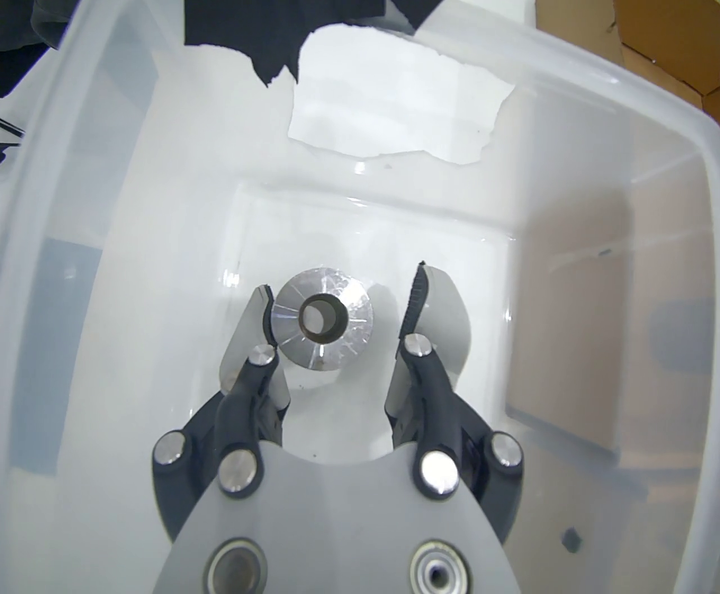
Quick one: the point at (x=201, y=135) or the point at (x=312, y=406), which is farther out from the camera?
The point at (x=312, y=406)
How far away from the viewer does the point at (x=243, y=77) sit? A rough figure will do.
9 centimetres
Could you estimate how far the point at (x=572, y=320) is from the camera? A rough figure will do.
12 centimetres
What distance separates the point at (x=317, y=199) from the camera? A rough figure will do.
16 centimetres
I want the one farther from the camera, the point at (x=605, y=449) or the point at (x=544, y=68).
The point at (x=605, y=449)
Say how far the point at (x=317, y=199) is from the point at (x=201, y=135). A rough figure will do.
6 centimetres
